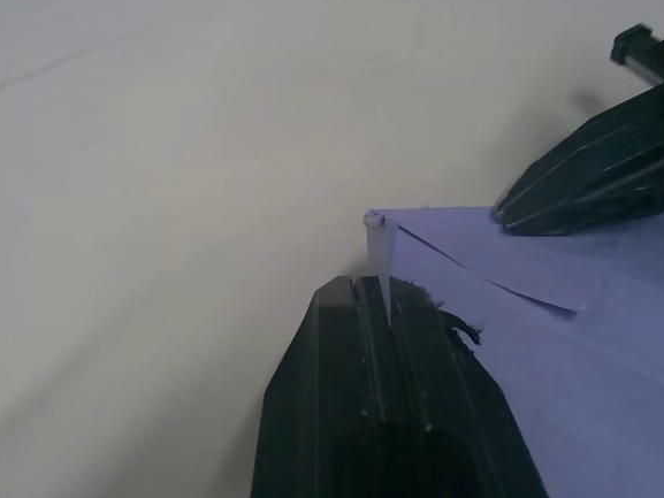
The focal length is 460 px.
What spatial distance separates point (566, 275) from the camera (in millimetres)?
114

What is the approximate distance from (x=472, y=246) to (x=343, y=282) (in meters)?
0.05

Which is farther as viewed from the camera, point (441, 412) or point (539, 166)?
point (539, 166)

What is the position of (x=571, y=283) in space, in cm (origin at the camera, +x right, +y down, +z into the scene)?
(6.0, 0.9, 11.3)

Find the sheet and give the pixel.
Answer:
[380,269]

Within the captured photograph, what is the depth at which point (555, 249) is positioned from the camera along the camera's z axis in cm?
12.0

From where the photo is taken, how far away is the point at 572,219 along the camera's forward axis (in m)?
0.12

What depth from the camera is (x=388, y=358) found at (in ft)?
0.21

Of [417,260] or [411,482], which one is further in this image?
[417,260]

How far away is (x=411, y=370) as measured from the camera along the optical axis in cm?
6.1

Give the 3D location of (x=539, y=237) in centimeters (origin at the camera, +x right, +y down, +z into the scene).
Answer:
(5.5, -0.3, 12.1)

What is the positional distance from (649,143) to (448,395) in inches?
3.78

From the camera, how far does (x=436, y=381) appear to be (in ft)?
0.20

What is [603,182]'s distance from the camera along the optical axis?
0.374ft

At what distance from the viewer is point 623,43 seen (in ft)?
0.50

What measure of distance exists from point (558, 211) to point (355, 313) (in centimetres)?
7.5
